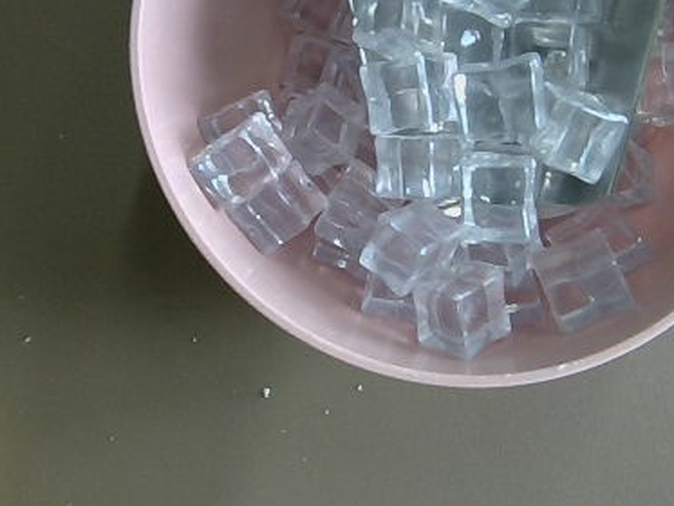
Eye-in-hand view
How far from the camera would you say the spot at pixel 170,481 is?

33.8 cm

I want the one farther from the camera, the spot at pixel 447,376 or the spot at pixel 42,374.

the spot at pixel 42,374

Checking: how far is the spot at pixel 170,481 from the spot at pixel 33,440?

5.8 cm

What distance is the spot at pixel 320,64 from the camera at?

31.1 cm

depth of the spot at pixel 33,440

33.7 cm

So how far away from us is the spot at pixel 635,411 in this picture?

34.2 cm

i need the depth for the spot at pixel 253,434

33.9 cm

